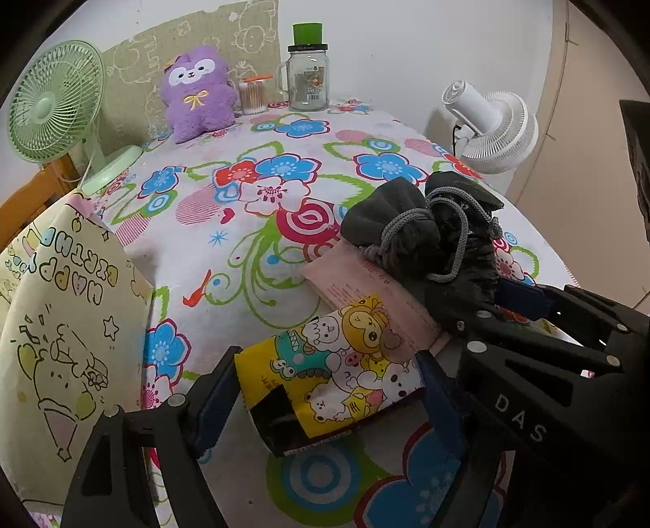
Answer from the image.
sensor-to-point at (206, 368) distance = 4.8 inches
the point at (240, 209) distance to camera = 8.0 inches
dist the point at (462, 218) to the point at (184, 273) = 7.4 inches
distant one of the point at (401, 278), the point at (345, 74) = The point at (345, 74)
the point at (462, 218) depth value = 4.8 inches
